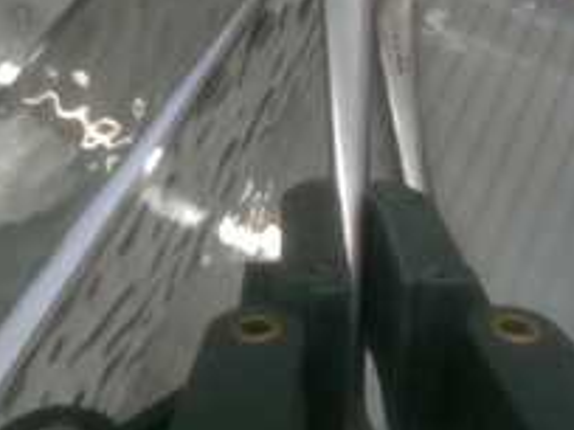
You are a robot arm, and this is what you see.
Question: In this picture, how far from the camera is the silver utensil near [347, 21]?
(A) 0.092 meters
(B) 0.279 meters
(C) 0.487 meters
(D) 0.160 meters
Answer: A

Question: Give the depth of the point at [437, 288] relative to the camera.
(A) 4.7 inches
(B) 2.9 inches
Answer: B

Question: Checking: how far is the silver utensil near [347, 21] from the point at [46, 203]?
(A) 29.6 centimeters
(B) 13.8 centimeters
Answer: B

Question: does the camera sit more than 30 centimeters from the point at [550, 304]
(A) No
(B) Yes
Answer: A

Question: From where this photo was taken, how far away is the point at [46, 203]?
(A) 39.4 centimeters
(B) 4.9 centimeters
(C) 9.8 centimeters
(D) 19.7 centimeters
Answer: D

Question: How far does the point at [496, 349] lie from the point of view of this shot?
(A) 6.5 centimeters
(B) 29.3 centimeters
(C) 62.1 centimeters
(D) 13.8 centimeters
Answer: A

